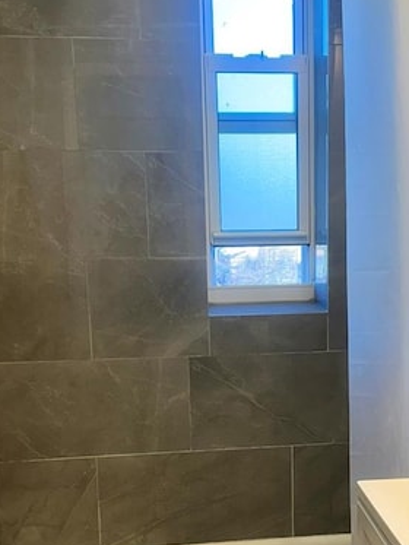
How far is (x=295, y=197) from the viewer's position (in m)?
2.78

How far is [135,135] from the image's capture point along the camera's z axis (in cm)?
254

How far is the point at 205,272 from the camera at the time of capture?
2580 millimetres

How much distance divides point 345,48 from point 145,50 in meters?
0.75

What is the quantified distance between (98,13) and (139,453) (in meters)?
1.29

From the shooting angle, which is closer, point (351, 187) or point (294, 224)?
point (351, 187)

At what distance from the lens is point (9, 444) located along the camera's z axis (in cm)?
261

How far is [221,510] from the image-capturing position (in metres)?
2.66

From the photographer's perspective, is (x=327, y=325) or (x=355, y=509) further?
(x=327, y=325)

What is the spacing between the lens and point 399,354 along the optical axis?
2.00 metres

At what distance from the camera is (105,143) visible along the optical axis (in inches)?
100.0

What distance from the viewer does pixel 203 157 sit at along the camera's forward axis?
8.40 ft

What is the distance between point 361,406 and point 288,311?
25.2 inches

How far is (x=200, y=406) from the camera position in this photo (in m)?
2.62

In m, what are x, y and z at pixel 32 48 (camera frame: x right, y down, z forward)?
(-0.47, -0.62, 2.51)

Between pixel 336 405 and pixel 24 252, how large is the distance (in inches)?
41.6

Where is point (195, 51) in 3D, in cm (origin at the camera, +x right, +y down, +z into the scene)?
(-2, -63, 253)

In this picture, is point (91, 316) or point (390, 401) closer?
point (390, 401)

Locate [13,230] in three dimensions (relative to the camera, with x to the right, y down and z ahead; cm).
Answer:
(-55, -12, 256)

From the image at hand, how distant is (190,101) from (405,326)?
3.18 ft

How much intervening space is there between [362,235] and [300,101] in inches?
35.0
